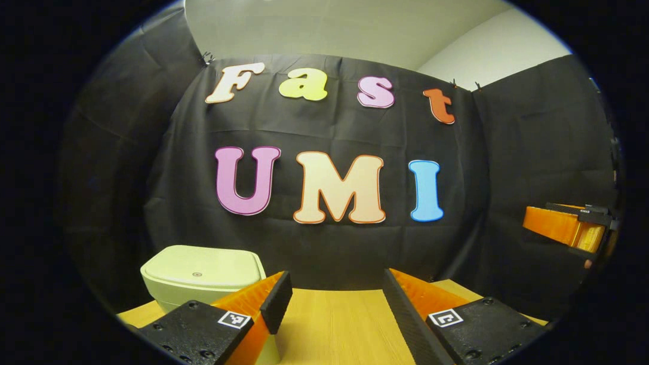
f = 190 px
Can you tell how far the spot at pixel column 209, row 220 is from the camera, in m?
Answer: Depth: 0.677 metres.
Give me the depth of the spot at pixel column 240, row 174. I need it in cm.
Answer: 69.6 centimetres, roughly.
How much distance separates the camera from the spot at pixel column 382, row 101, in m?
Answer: 0.788 metres.
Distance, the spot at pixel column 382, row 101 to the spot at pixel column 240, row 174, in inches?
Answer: Around 28.2 inches, point to point.
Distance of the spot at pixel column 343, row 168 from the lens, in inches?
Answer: The camera is 28.1 inches from the spot at pixel column 343, row 168.
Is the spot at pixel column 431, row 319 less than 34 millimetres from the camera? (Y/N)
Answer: N.
